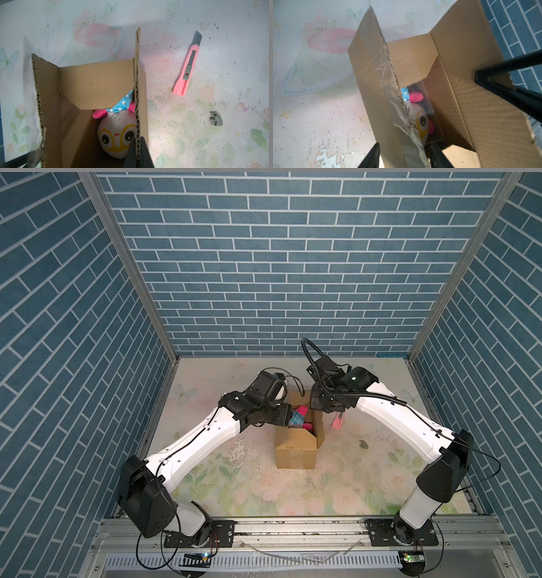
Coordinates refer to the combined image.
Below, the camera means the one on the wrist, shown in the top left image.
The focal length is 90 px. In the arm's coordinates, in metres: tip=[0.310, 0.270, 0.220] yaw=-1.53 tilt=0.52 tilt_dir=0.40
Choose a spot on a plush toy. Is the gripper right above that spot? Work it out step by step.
Plush toy: pixel (116, 130)
Where the gripper would land: (148, 106)
Gap right in the picture ≈ -0.068 m
Gap up in the picture ≈ -0.037 m
Picture right, in the arm's axes = (cos(yaw), sin(yaw)) = (cos(-1.53), sin(-1.53)) = (0.041, -0.999)
Picture up, in the arm's axes = (-sin(yaw), cos(yaw)) = (0.999, 0.041)
Move = gap right × picture right + gap up × picture up = -0.068 × (0.041, -0.999) + (-0.037) × (0.999, 0.041) = (-0.040, 0.066) m
Target = tip + move = (0.310, 0.270) + (-0.040, 0.066) = (0.270, 0.336) m
Distance to move = √((-0.040)² + 0.066²) = 0.077 m
Lined up (within 0.02 m)? 0.077 ≥ 0.02, so no
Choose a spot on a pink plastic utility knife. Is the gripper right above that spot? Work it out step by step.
Pink plastic utility knife: pixel (188, 68)
Where the gripper would land: (148, 106)
Gap right in the picture ≈ 0.111 m
Gap up in the picture ≈ 0.105 m
Picture right, in the arm's axes = (cos(yaw), sin(yaw)) = (cos(-1.53), sin(-1.53)) = (0.041, -0.999)
Picture up, in the arm's axes = (-sin(yaw), cos(yaw)) = (0.999, 0.041)
Move = gap right × picture right + gap up × picture up = 0.111 × (0.041, -0.999) + 0.105 × (0.999, 0.041) = (0.109, -0.107) m
Target = tip + move = (0.310, 0.270) + (0.109, -0.107) = (0.419, 0.163) m
Distance to move = √(0.109² + (-0.107)²) = 0.153 m
Lined up (within 0.02 m)? 0.153 ≥ 0.02, so no
